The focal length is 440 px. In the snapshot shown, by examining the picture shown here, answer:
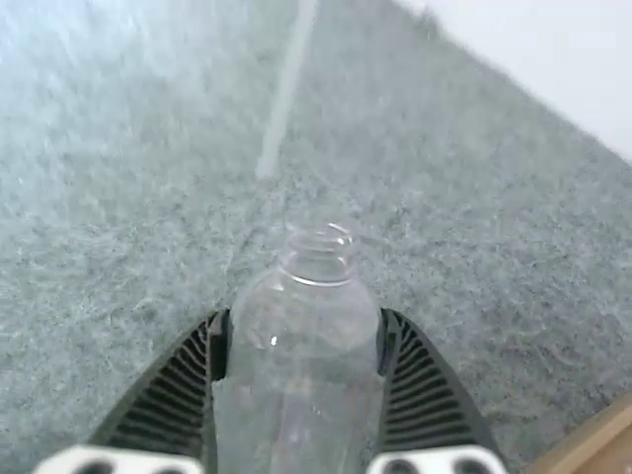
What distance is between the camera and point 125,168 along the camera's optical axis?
10.74 inches

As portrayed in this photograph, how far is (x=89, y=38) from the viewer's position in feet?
1.092

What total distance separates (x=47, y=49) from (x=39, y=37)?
1.8cm

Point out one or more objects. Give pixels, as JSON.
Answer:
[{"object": "tube", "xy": [287, 89]}]

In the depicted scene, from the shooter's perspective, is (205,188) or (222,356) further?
(205,188)

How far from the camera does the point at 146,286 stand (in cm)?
23.2

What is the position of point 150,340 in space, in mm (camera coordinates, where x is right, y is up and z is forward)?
(-84, -50, 217)

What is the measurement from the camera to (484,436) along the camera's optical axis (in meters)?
0.082

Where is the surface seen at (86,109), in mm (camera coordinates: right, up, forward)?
(-156, 84, 294)

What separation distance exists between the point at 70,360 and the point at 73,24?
268mm

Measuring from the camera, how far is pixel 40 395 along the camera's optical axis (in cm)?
19.6

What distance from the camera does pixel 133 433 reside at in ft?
0.266

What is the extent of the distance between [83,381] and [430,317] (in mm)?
174

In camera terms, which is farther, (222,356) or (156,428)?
(222,356)

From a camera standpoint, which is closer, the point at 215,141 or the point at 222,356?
the point at 222,356

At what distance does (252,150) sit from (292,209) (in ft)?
0.181

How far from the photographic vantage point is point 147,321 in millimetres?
222

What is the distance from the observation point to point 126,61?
12.79 inches
